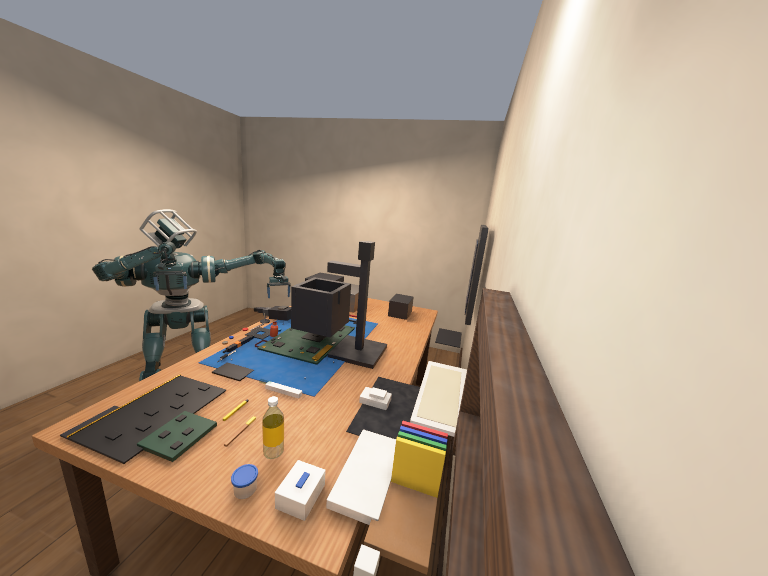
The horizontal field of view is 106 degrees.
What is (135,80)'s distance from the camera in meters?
2.489

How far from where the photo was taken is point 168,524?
1452 mm

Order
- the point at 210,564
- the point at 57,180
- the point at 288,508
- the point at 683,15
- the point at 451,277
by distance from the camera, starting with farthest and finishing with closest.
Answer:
the point at 451,277
the point at 57,180
the point at 210,564
the point at 288,508
the point at 683,15

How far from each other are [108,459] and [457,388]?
1.372 metres

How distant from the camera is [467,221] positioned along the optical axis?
3.114 meters

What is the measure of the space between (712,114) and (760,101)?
0.033 meters

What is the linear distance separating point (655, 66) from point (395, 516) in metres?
1.040

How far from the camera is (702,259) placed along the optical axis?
0.527 ft

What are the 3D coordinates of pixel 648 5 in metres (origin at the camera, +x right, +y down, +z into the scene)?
(0.249, -0.266, 0.274)

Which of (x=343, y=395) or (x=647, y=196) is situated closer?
(x=647, y=196)

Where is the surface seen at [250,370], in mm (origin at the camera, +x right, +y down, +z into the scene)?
(-680, 420, 1485)

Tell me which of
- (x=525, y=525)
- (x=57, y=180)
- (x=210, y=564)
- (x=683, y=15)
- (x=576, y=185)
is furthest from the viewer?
(x=57, y=180)

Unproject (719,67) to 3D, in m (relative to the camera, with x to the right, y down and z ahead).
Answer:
(0.198, -0.130, 0.172)

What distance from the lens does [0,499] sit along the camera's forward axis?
1491 mm

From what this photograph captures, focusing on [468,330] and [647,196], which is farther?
[468,330]

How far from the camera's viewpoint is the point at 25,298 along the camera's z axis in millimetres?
2074

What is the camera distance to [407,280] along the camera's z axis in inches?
136.39

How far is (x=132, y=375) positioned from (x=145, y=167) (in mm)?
1871

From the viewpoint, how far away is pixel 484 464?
31.2cm

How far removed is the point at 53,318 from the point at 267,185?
7.777 feet

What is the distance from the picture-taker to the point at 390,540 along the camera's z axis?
0.770 m

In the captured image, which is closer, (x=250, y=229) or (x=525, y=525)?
(x=525, y=525)

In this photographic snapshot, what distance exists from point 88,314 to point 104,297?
17.3 cm
